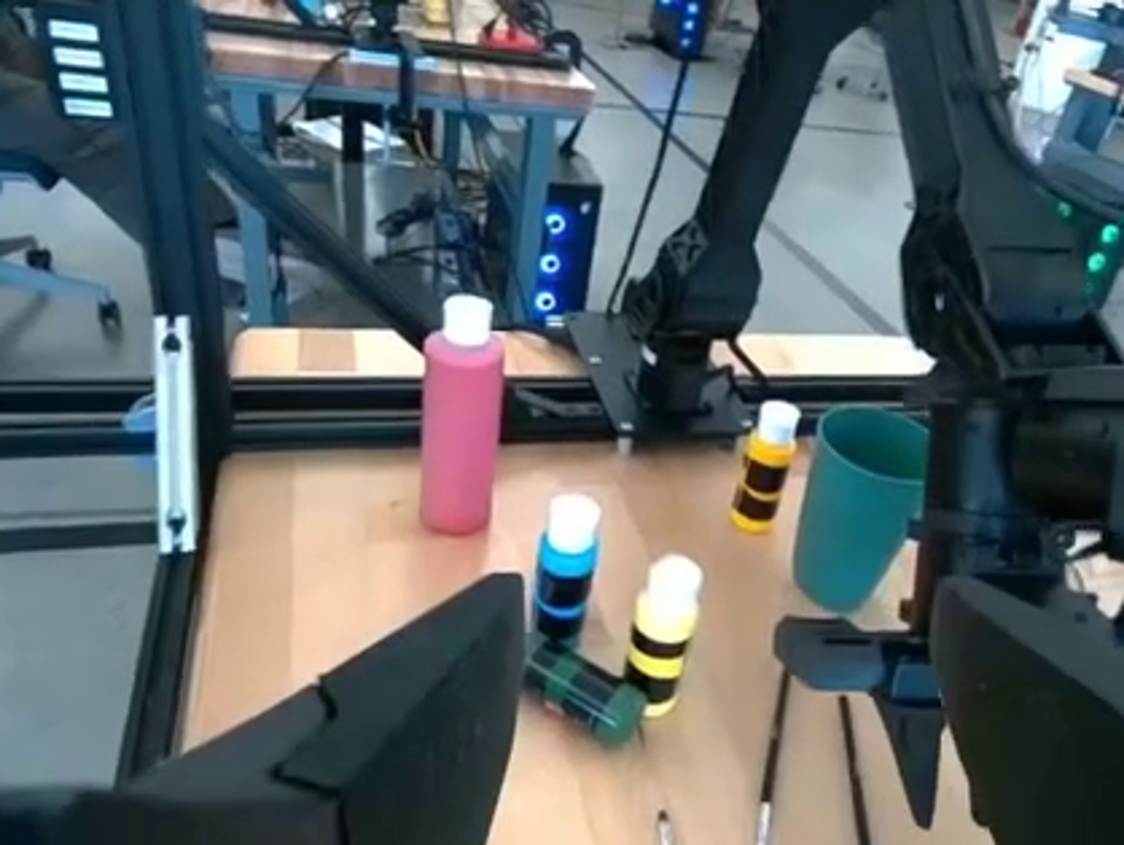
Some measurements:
Consider two statements: the cup is to the right of the pink bottle @ <461, 351>, and the cup is to the left of the pink bottle @ <461, 351>. Which statement fails, the first claim or the second claim?
the second claim

To move the view from the cup over to the pink bottle @ <461, 351>, should the frame pan right or left?
left

